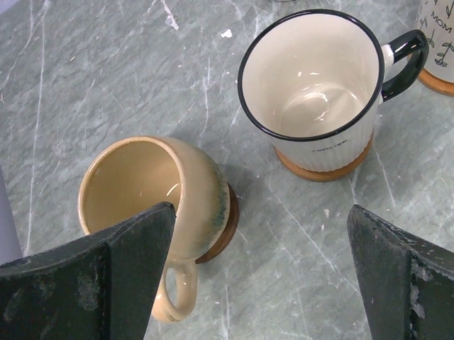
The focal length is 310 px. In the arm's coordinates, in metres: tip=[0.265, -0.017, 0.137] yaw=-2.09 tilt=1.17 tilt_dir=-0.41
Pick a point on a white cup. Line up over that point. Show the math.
White cup: at (317, 60)
Going straight down, the gripper lands at: (302, 229)
Offset right in the picture: about 0.025 m
Offset up in the picture: about 0.116 m
Picture right, in the arm's axes = (cos(yaw), sin(yaw)) = (cos(-2.09), sin(-2.09)) = (-0.496, -0.868)
Picture up, in the arm's axes = (-sin(yaw), cos(yaw)) = (0.868, -0.496)
Move = offset right * picture right + offset up * picture up = 0.025 * (-0.496, -0.868) + 0.116 * (0.868, -0.496) = (0.088, -0.079) m
Goal = tip + move = (0.265, -0.017) + (0.088, -0.079) = (0.353, -0.096) m
Length of the move = sqrt(0.088^2 + (-0.079)^2) = 0.118 m
Lined up before the move (within 0.02 m)? 0.118 >= 0.02, so no
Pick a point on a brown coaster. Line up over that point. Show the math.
Brown coaster: at (450, 88)
Going straight down, the gripper lands at: (302, 229)
Offset right in the picture: about 0.129 m
Offset up in the picture: about 0.113 m
Picture right, in the arm's axes = (cos(yaw), sin(yaw)) = (cos(-2.09), sin(-2.09)) = (-0.496, -0.868)
Picture up, in the arm's axes = (-sin(yaw), cos(yaw)) = (0.868, -0.496)
Move = offset right * picture right + offset up * picture up = 0.129 * (-0.496, -0.868) + 0.113 * (0.868, -0.496) = (0.034, -0.168) m
Goal = tip + move = (0.265, -0.017) + (0.034, -0.168) = (0.299, -0.185) m
Length of the move = sqrt(0.034^2 + (-0.168)^2) = 0.171 m
Lined up before the move (within 0.02 m)? 0.171 >= 0.02, so no
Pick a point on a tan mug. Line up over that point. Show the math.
Tan mug: at (150, 170)
Going straight down, the gripper lands at: (302, 229)
Offset right in the picture: about -0.119 m
Offset up in the picture: about 0.046 m
Picture right, in the arm's axes = (cos(yaw), sin(yaw)) = (cos(-2.09), sin(-2.09)) = (-0.496, -0.868)
Picture up, in the arm's axes = (-sin(yaw), cos(yaw)) = (0.868, -0.496)
Move = offset right * picture right + offset up * picture up = -0.119 * (-0.496, -0.868) + 0.046 * (0.868, -0.496) = (0.099, 0.080) m
Goal = tip + move = (0.265, -0.017) + (0.099, 0.080) = (0.364, 0.063) m
Length of the move = sqrt(0.099^2 + 0.080^2) = 0.127 m
Lined up before the move (within 0.02 m)? 0.127 >= 0.02, so no
